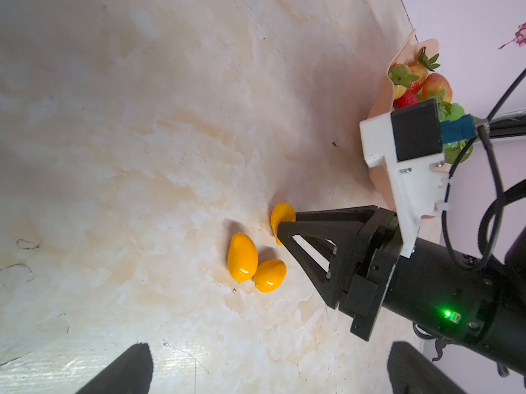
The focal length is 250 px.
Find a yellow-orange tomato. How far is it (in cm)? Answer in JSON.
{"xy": [270, 273], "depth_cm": 22.7}
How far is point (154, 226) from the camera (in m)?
0.174
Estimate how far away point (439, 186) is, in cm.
16.6
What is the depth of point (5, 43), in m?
0.120
